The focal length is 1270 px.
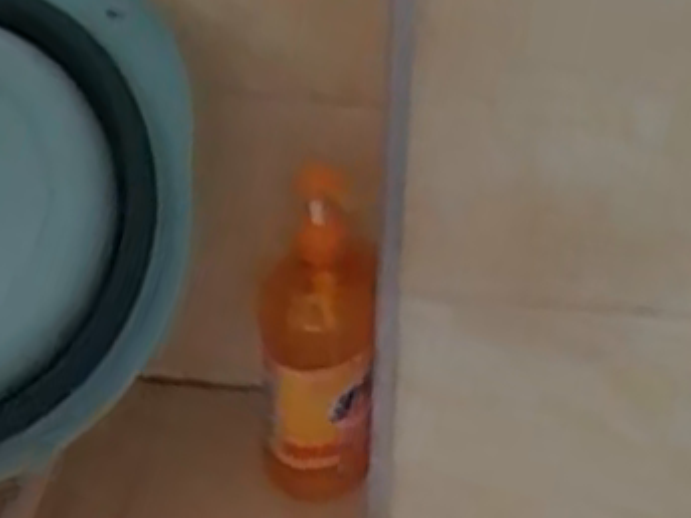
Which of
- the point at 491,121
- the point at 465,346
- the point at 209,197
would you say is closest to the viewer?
the point at 491,121

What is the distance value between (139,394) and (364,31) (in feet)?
1.297

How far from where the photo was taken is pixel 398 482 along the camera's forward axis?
33.54 inches

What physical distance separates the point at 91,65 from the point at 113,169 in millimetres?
70

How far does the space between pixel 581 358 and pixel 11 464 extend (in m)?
0.371

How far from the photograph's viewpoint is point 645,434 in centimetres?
79.8

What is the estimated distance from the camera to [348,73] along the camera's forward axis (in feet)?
2.811

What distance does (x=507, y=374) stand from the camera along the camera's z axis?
77.4 cm

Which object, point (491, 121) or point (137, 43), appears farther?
point (137, 43)

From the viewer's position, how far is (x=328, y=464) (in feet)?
3.193

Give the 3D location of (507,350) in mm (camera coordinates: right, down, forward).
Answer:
(97, 55, 762)

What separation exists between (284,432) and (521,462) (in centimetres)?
21.2

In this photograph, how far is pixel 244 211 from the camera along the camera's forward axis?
1102mm

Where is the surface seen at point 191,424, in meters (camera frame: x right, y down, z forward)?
(-0.126, 0.136, 1.031)

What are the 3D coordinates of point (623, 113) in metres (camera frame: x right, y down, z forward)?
(0.147, -0.077, 0.679)

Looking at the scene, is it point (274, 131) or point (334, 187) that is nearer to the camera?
point (334, 187)

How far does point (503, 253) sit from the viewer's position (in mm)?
736

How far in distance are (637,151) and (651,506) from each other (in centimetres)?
26.6

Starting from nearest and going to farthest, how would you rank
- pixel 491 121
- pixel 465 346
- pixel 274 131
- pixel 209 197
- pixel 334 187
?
pixel 491 121 < pixel 465 346 < pixel 334 187 < pixel 274 131 < pixel 209 197

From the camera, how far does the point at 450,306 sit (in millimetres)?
753

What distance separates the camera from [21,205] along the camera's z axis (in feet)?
2.763

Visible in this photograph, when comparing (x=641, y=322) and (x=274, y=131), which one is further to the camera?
(x=274, y=131)

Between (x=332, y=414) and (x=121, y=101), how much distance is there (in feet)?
0.946
